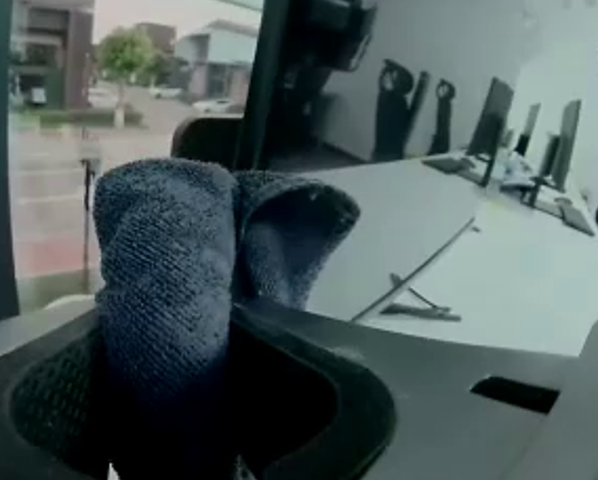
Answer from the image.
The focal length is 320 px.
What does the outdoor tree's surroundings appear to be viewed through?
Clear glass
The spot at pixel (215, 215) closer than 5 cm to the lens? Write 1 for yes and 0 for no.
0
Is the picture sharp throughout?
No, the picture is rather soft and blurry, especially in the background.
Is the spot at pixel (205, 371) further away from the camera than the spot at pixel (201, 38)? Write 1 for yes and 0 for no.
0
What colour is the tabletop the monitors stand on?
The tabletop is white.
